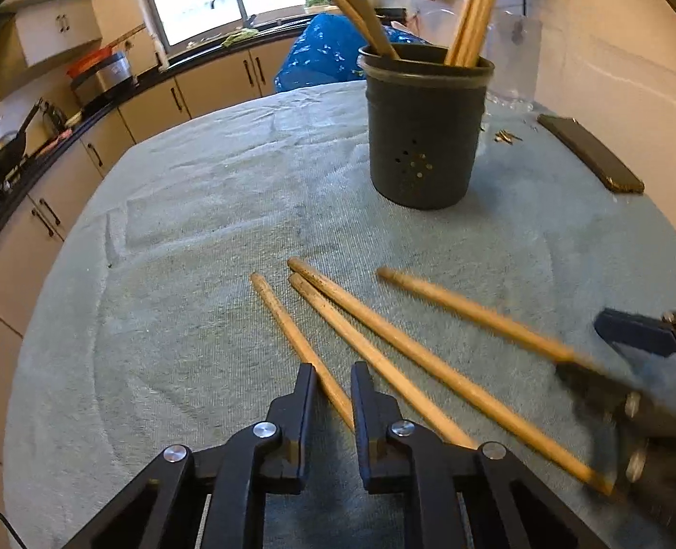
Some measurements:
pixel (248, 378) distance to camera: 5.2 inches
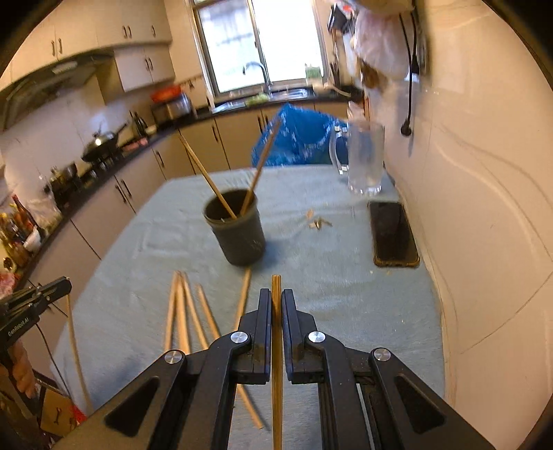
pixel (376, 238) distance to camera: 13.0 inches
